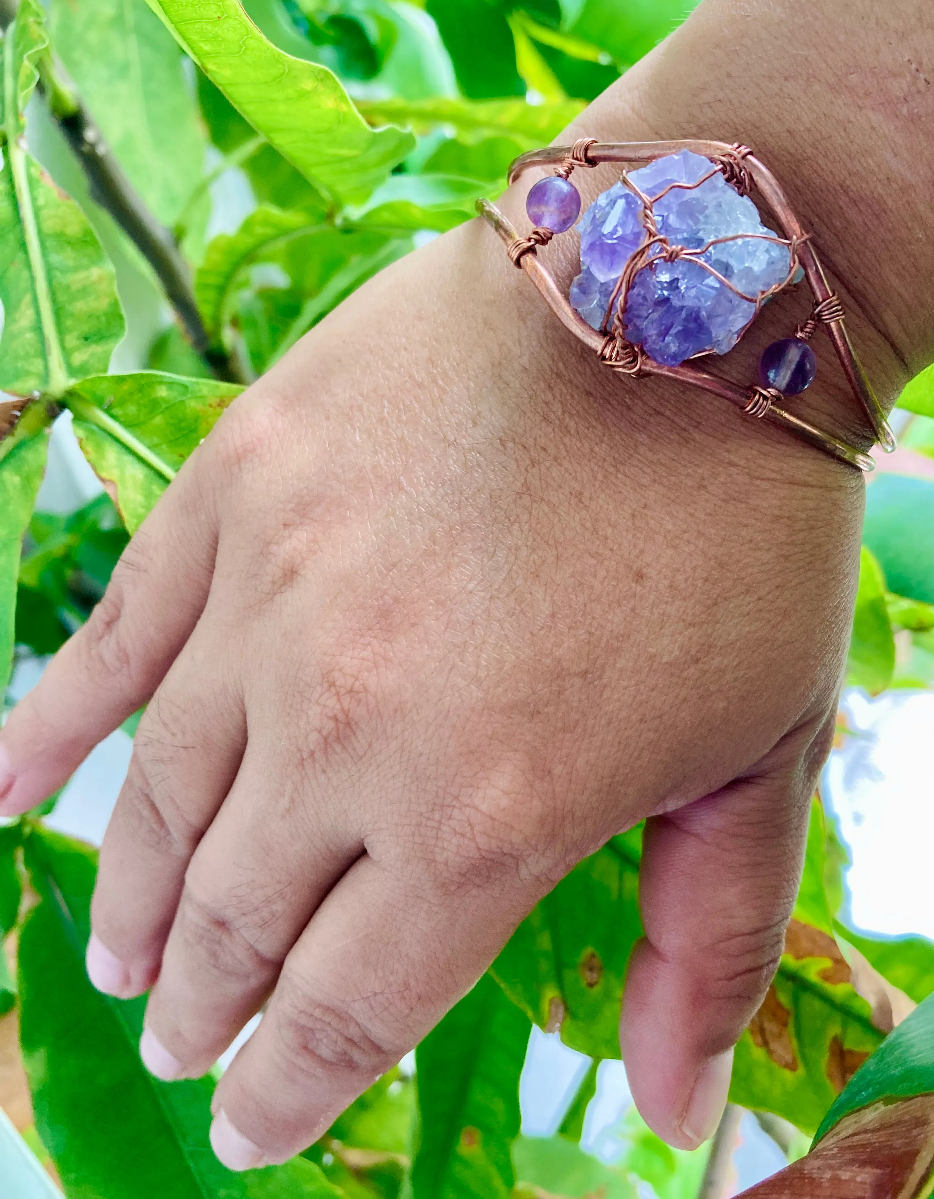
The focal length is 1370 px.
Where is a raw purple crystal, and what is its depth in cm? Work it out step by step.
Location: (679, 284)
Edge pixels: (580, 236), (779, 282)
Span in pixels = √((779 − 580)² + (282 − 236)²) = 204 px
Physical span ≈ 2.9 cm
Depth = focal length × physical span / span in pixels = 1370 × 2.9 / 204 = 19.5 cm
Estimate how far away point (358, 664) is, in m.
0.209
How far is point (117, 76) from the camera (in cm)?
28.7
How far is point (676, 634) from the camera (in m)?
0.201
